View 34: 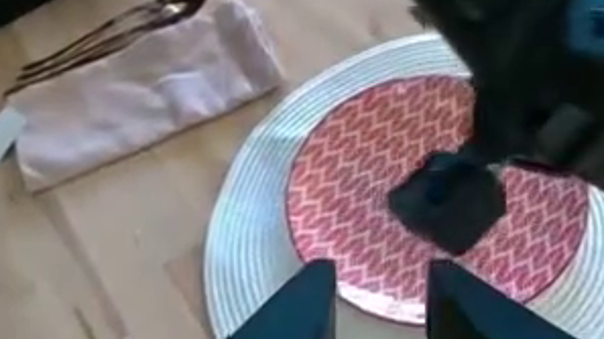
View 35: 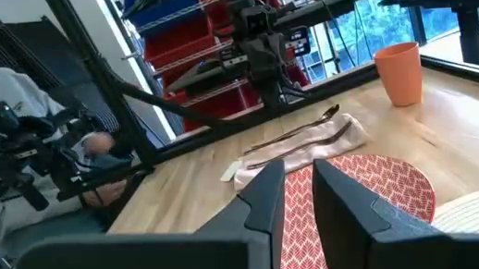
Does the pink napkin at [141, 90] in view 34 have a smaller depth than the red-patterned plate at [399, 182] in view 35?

Nope.

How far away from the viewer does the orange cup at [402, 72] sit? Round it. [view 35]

52 cm.

